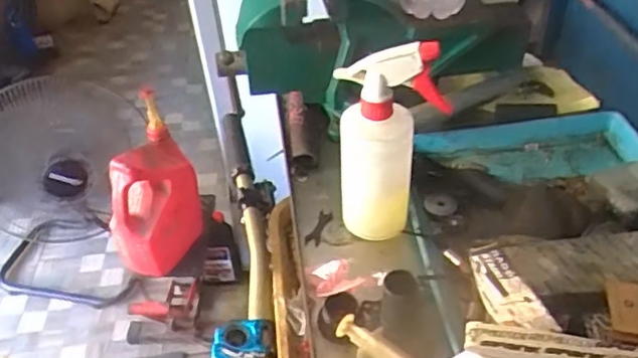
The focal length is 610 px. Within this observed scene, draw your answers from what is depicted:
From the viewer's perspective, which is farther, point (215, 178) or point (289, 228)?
point (215, 178)

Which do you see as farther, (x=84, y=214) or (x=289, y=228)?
(x=84, y=214)

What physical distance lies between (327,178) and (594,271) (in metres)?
0.340

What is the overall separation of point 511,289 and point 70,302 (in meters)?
1.574

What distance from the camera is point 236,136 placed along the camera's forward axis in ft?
3.182

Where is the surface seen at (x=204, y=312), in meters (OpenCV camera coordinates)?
(-0.335, 0.391, 1.793)

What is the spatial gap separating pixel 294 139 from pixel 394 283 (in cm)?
29.7

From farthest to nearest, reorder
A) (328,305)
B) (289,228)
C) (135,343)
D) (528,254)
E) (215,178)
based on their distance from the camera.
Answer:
(215,178), (135,343), (289,228), (328,305), (528,254)

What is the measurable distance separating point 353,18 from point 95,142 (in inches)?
44.64

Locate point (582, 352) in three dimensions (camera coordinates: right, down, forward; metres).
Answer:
(0.186, 0.123, 0.433)

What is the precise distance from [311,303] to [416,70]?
250 mm

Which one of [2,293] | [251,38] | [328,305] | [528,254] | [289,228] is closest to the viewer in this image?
[528,254]

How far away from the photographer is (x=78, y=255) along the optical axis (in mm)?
1877

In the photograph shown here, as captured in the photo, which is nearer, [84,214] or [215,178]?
[84,214]

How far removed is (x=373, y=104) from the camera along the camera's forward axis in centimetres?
58.0

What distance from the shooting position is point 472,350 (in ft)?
1.454

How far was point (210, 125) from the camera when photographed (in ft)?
7.706

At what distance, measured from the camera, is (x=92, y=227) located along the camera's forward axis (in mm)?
1866

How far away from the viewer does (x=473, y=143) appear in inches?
29.86

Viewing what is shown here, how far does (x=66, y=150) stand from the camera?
1.616 meters

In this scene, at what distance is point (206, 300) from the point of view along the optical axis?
1.796m

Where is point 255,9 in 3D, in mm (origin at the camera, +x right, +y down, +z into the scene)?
(-74, -196, 708)

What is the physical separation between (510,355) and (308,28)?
467 millimetres
